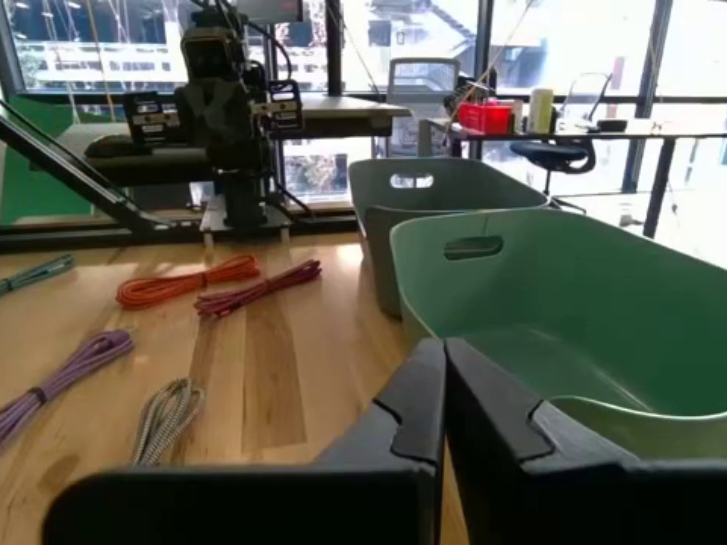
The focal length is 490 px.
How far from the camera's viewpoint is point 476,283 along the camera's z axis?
44.4 centimetres

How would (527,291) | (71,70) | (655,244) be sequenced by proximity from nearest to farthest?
(655,244) < (527,291) < (71,70)

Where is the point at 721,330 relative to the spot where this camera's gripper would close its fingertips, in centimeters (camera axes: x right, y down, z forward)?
(21.7, 2.0, 19.8)

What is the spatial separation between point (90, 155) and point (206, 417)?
0.81 metres

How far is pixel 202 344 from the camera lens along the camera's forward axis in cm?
46.6

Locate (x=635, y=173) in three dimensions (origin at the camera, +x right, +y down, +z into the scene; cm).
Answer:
(242.8, -88.8, 421.3)

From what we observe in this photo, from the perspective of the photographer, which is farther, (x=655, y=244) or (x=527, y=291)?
(x=527, y=291)

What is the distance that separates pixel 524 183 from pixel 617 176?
433.1cm

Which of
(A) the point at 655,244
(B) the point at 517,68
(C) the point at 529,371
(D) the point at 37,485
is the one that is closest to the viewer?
(D) the point at 37,485

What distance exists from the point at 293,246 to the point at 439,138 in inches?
97.34

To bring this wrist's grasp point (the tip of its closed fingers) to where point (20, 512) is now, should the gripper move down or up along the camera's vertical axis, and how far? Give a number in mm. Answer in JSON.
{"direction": "down", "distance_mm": 119}

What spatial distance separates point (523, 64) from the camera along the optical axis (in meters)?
3.84

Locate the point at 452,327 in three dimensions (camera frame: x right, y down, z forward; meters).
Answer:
(0.082, 0.051, 0.447)

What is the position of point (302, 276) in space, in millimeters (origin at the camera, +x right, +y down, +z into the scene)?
(-72, 4, 595)

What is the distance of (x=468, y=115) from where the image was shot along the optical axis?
2.46m

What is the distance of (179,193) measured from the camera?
115.9 cm

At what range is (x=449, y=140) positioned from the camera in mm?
2699

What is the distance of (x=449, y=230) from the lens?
42.2 centimetres

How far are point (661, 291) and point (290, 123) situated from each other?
408 millimetres

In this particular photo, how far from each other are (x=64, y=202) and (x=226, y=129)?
10.190 ft

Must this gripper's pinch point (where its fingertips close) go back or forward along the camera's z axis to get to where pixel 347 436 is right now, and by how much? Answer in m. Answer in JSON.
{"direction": "back", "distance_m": 0.043}

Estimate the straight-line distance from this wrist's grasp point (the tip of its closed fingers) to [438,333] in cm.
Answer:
34.0

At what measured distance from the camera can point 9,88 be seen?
3.29 metres

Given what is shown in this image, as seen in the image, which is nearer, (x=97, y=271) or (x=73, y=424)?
(x=73, y=424)

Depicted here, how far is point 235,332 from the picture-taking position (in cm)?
48.6

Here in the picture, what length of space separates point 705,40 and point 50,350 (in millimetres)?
5192

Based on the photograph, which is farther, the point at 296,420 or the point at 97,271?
the point at 97,271
